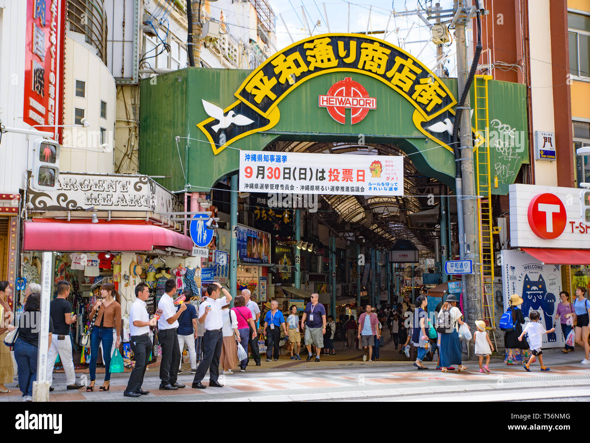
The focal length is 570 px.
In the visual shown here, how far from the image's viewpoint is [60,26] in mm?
15147

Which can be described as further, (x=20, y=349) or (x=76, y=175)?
(x=76, y=175)

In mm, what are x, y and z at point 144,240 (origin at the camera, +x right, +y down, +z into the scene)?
(-3670, 451, 13993)

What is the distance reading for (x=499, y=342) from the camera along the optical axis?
1831 cm

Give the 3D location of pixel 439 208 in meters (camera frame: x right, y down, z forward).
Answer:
(6.85, -0.63, 27.18)

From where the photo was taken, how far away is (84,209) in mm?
14658

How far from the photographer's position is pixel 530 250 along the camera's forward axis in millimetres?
18218

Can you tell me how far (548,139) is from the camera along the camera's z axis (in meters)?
19.3

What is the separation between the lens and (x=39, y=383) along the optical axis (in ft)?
28.5

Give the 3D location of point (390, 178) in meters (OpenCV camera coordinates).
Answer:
(2.98, -1.33, 17.93)

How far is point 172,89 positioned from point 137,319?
34.4ft

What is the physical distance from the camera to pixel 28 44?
1359 centimetres

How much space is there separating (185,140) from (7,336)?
8.86 metres

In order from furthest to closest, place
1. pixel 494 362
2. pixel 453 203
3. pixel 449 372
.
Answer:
pixel 453 203
pixel 494 362
pixel 449 372

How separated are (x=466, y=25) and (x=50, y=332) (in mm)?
14931

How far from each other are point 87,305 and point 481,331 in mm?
10794

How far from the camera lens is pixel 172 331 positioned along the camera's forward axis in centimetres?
1032

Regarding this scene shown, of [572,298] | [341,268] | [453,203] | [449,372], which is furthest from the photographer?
[341,268]

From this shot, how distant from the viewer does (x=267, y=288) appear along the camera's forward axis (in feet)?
82.9

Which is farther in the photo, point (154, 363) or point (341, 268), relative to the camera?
point (341, 268)

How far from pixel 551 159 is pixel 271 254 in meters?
13.1

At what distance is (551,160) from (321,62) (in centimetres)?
846

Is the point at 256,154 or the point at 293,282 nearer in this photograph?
the point at 256,154
